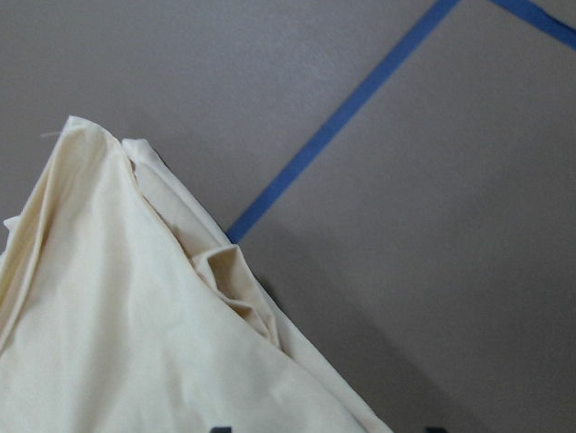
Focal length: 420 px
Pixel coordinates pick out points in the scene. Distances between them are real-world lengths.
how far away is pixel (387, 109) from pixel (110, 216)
It comes to 6.8 inches.
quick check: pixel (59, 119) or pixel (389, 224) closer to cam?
Should be pixel (389, 224).
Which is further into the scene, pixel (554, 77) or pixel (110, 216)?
Pixel (110, 216) lies farther out.
